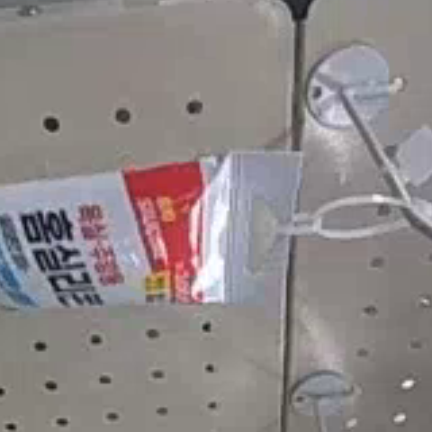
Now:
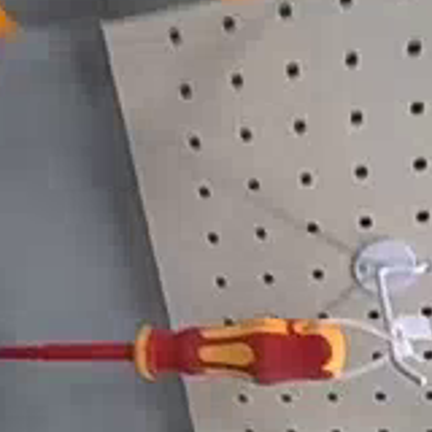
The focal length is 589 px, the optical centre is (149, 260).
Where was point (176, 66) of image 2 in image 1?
out of view
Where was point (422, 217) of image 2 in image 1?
out of view
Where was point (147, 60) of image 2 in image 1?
out of view
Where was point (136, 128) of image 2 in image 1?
out of view
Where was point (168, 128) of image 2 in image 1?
out of view
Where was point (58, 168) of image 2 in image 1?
out of view
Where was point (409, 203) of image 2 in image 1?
out of view
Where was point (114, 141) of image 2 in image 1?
out of view
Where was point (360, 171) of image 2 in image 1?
out of view
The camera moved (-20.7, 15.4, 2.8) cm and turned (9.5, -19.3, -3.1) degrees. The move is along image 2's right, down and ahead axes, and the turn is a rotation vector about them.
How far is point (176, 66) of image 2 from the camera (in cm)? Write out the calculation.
Same point in image 1: out of view, so can't triangulate
Depth by eye ≈ 31.7 cm
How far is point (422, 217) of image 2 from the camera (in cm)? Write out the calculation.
Same point in image 1: out of view, so can't triangulate
Depth by eye ≈ 31.5 cm
